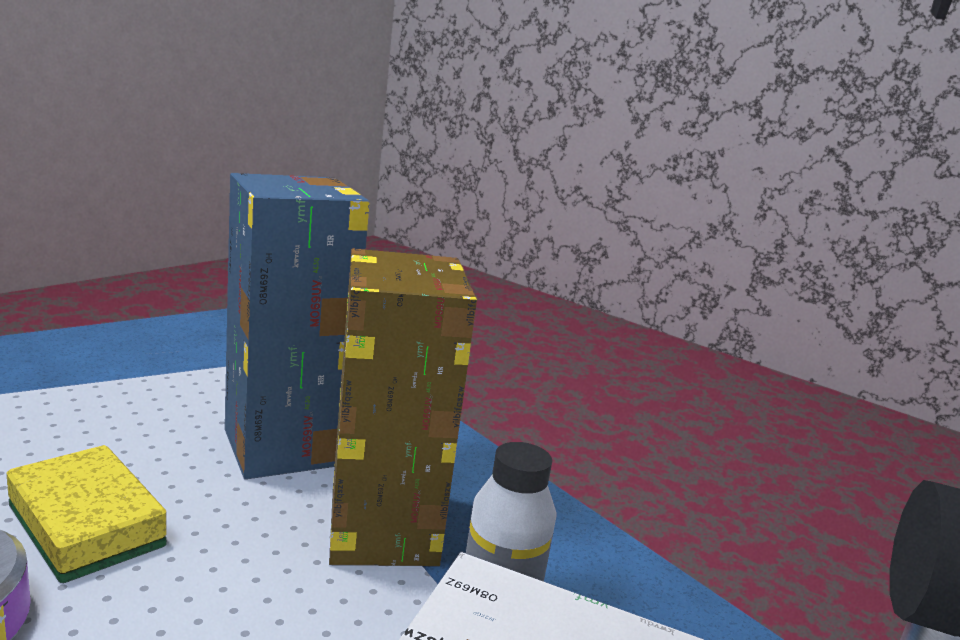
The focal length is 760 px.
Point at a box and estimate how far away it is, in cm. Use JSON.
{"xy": [399, 407], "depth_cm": 42.1}
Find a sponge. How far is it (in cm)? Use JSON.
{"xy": [85, 512], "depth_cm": 42.7}
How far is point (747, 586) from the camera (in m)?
1.89
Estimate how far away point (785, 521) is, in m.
2.19
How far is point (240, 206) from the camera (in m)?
0.49
